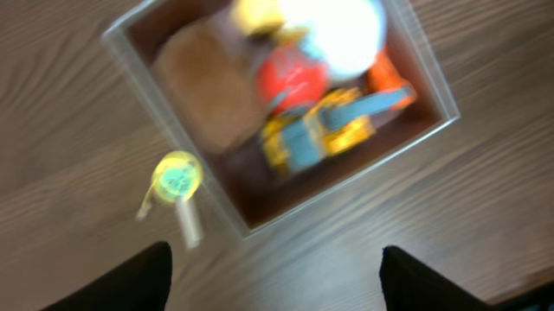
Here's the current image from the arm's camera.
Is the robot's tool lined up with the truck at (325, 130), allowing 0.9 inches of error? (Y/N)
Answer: N
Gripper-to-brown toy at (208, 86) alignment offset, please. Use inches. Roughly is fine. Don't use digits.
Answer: left two inches and up one inch
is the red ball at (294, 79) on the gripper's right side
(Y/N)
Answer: Y
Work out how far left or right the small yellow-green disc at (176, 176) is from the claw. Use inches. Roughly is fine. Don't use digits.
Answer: left four inches
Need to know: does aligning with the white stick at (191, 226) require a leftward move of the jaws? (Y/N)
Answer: Y
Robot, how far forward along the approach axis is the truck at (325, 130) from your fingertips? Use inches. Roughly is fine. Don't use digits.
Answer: six inches
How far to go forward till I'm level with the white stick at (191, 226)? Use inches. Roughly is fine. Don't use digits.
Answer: seven inches
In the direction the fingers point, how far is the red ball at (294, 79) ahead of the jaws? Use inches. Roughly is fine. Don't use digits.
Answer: six inches
